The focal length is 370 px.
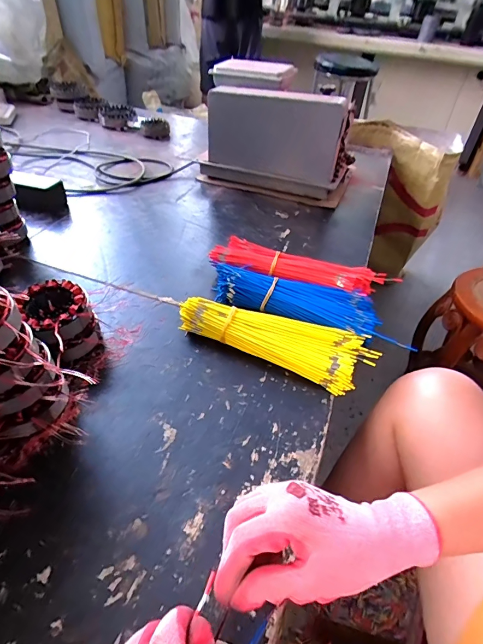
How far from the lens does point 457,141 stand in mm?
1137

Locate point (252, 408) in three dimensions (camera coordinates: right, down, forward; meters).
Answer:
(0.013, 0.104, 0.447)

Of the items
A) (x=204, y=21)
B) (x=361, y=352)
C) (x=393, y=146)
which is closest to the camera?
(x=361, y=352)

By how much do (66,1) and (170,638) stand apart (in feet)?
7.04

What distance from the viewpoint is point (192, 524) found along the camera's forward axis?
0.35 metres

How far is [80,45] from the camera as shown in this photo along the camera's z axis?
1.67 m

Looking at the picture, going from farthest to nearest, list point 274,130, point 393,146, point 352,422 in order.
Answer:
point 393,146
point 352,422
point 274,130

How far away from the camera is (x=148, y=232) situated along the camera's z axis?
0.75m

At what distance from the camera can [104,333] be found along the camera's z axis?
1.689ft

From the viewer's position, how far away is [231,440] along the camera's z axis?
41.4 cm

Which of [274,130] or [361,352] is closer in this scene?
[361,352]

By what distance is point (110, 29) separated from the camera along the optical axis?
1.80m

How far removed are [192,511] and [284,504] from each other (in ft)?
0.45

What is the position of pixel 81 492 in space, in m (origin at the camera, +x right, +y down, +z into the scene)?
(-0.159, 0.169, 0.372)

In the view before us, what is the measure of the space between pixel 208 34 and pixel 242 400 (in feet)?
7.97

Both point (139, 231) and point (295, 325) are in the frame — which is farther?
point (139, 231)

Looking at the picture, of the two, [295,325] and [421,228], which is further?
[421,228]

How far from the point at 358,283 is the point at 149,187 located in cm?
56.5

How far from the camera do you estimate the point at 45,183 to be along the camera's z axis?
757 mm

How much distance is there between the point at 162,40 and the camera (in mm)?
2175

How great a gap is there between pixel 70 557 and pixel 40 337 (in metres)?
0.23

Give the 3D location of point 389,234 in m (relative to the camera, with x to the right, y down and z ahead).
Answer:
(0.520, -0.308, 1.313)

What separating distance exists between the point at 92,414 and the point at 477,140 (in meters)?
2.73
